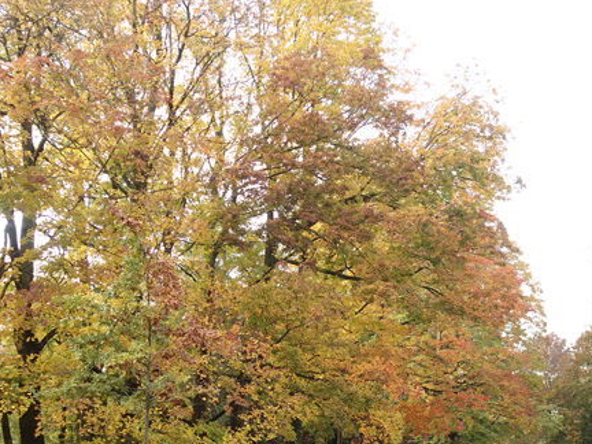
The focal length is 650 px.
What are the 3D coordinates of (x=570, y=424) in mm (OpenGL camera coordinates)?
(19864, -14591, -45118)

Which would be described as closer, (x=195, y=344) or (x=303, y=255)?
(x=195, y=344)

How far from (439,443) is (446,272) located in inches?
728

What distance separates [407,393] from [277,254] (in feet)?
25.3

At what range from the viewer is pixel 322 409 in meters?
18.0

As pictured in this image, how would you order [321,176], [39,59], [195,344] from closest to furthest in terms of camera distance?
[195,344]
[39,59]
[321,176]

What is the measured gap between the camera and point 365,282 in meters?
18.4

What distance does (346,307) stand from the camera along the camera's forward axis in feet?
59.8

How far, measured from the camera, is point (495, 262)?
22.6m

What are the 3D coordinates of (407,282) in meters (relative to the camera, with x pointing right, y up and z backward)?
(3.20, -1.75, -18.31)

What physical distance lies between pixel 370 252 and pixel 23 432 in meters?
9.99

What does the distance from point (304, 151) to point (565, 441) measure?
162ft

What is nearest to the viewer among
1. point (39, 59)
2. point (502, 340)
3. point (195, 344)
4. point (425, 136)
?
point (195, 344)

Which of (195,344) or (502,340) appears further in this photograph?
(502,340)

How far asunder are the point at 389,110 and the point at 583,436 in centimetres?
3382

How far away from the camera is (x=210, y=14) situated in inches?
706

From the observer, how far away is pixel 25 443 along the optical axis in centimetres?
1642

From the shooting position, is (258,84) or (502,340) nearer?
(258,84)

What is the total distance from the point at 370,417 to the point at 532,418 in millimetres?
15433

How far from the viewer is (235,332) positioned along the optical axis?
14.3 m

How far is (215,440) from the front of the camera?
577 inches

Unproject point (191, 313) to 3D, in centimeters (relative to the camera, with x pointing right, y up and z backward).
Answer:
(-208, -183, -1291)

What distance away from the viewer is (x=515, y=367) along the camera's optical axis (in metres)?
31.0
